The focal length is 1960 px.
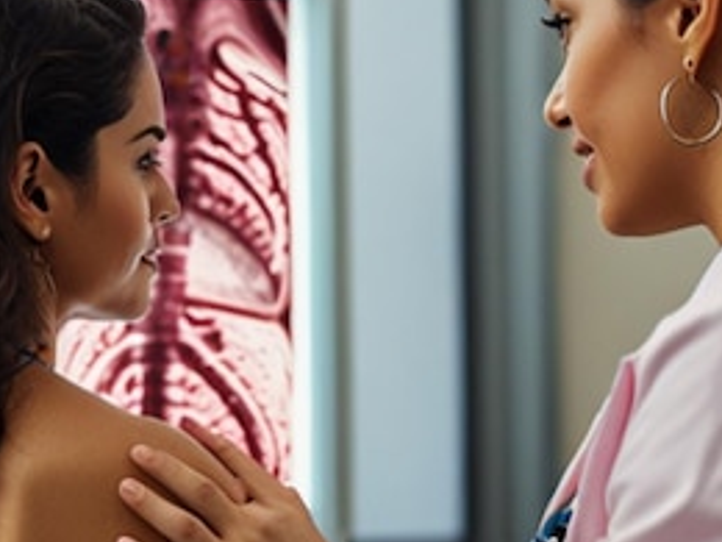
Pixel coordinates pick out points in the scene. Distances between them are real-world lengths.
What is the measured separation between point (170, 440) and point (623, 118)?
0.35m

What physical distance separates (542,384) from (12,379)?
2055 mm

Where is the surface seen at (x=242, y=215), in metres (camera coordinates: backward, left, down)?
(-2.26, 0.14, -0.06)

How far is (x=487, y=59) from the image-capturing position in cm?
324

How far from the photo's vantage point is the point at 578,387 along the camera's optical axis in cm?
328

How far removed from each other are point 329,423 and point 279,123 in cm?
35

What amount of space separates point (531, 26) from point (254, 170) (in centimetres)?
102

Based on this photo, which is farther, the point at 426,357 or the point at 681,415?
the point at 426,357

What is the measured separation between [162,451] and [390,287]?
203 centimetres

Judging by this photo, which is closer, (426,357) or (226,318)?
(226,318)

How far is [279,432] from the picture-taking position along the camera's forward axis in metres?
2.29

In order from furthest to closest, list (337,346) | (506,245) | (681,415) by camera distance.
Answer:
(506,245) > (337,346) > (681,415)

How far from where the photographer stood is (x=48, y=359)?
1322mm

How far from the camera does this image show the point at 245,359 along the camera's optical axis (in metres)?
2.26

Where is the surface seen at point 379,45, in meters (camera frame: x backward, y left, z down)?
(-3.23, -0.03, -0.37)

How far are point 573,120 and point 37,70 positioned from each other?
365 mm

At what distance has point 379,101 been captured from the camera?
3228mm

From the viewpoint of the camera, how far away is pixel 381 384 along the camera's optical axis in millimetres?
3253

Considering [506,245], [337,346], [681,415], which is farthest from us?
[506,245]

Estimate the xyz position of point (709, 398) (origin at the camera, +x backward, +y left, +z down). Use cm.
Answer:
(-91, -16, 6)

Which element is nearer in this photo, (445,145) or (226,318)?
(226,318)

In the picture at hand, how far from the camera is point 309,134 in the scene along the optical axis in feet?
7.26

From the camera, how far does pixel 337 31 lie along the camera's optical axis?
86.8 inches
